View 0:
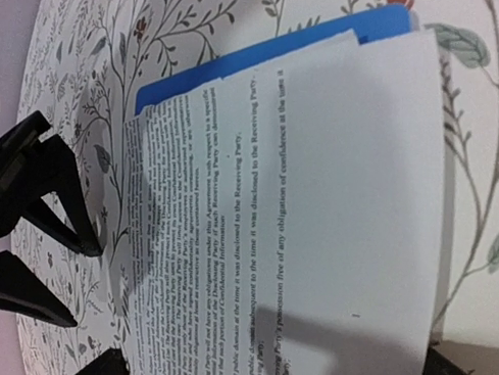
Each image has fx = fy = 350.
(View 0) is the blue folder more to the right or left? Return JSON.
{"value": "right"}
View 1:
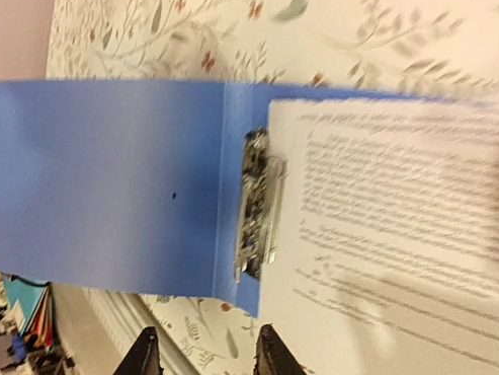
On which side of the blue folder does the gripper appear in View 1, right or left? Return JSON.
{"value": "right"}
